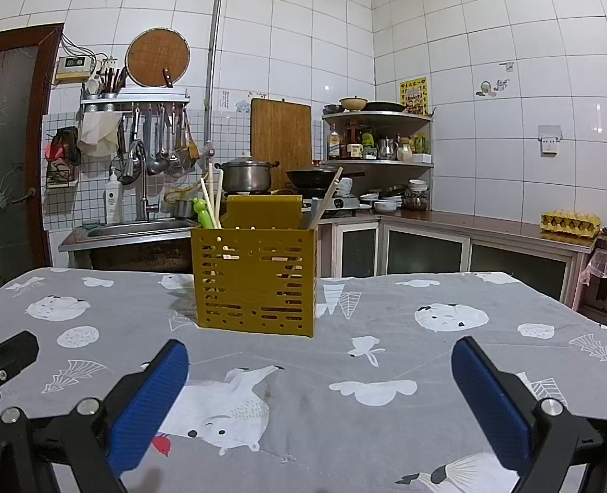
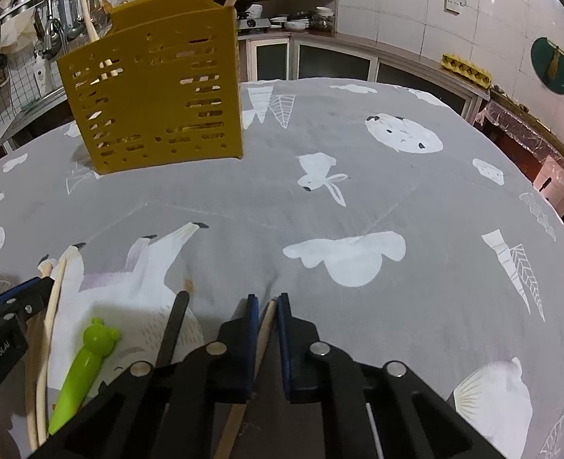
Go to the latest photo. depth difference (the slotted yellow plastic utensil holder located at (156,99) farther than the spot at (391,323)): 39mm
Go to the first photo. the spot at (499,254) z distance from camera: 1185mm
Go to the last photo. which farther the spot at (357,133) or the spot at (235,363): The spot at (357,133)
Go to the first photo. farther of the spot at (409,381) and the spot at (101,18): The spot at (101,18)
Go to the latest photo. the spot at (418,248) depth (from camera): 153mm
